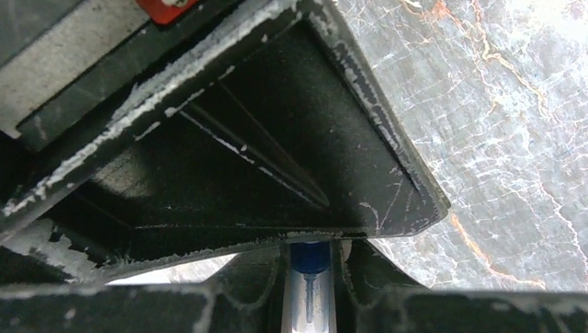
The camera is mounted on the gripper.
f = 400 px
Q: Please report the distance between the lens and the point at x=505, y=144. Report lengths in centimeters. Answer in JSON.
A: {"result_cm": 29}
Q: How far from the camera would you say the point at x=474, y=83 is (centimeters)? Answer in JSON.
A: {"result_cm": 28}
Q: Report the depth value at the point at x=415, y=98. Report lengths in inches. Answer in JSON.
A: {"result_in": 12}
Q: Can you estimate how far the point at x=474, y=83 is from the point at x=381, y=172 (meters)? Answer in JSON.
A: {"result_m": 0.23}
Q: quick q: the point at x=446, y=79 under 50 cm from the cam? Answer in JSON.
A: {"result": true}
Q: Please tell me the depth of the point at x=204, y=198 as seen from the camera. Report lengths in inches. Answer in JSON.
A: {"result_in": 3}
